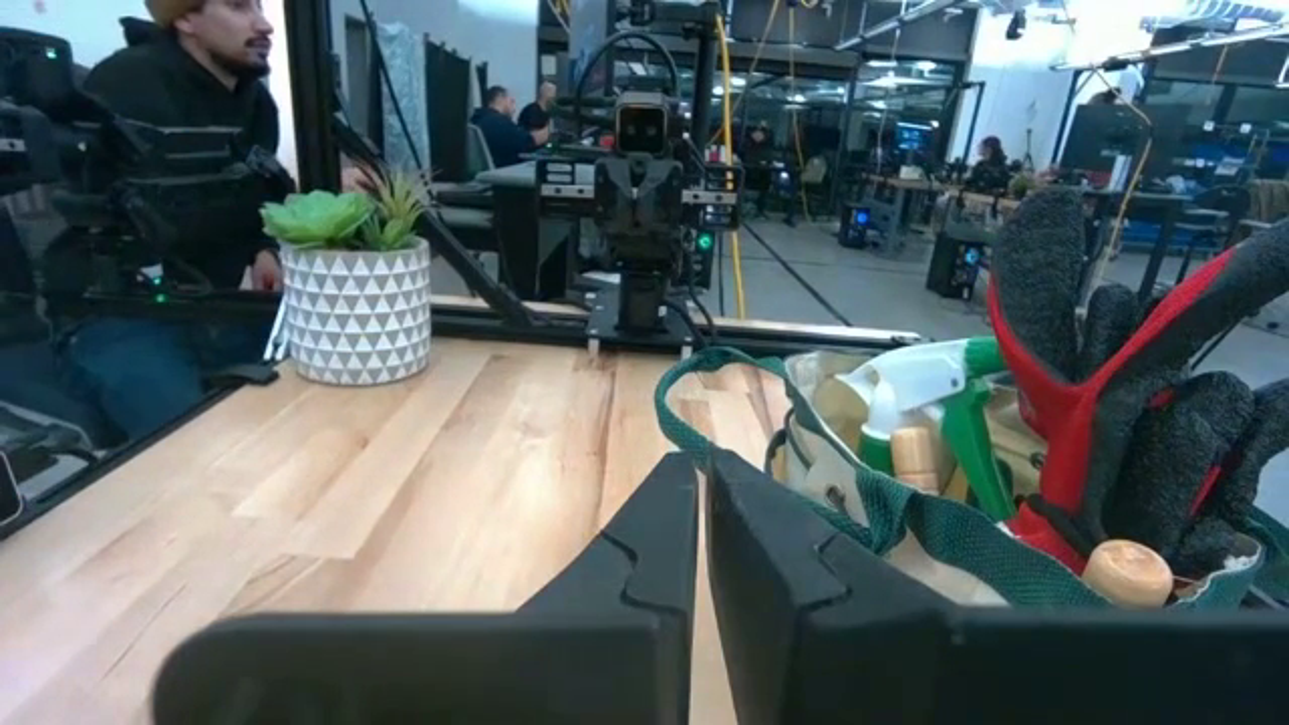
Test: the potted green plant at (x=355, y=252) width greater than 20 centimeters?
No
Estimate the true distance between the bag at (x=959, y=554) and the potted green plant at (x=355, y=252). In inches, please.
20.8 inches
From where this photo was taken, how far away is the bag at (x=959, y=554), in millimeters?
197 millimeters
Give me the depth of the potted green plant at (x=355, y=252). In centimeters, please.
56.5 centimeters
